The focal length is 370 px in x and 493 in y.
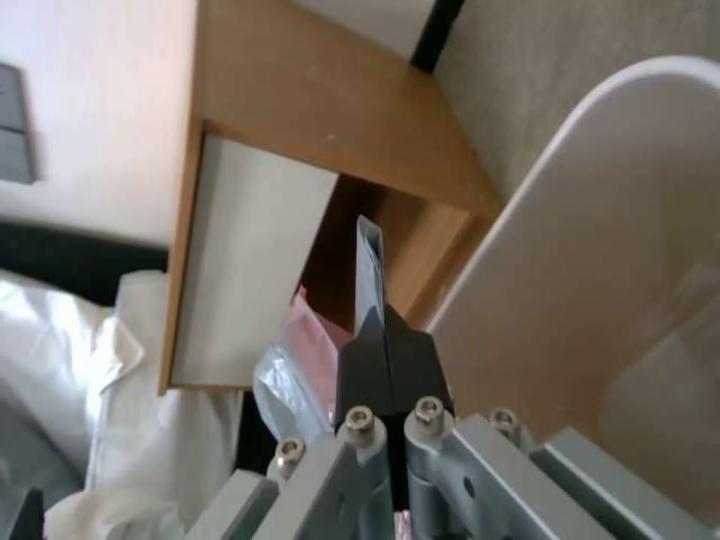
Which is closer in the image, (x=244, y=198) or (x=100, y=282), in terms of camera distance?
(x=244, y=198)

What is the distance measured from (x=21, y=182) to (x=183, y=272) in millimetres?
497

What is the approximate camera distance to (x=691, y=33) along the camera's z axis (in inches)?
14.42

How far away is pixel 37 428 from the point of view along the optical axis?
656 millimetres

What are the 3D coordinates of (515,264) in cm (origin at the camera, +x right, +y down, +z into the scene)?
(9.9, -0.3, 23.4)

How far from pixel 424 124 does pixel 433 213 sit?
106 mm

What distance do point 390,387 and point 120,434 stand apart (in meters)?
0.659

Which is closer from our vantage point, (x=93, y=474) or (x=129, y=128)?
(x=93, y=474)

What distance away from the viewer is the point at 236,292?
0.484 meters

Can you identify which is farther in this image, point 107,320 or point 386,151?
point 107,320

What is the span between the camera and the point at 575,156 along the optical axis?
0.191m

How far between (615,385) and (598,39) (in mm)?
312

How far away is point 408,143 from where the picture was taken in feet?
1.685

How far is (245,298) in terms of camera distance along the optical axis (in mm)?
495

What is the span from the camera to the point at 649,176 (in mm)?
210

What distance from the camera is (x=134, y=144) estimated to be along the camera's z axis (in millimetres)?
672

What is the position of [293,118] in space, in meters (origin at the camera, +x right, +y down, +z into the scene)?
(-0.076, -0.129, 0.411)
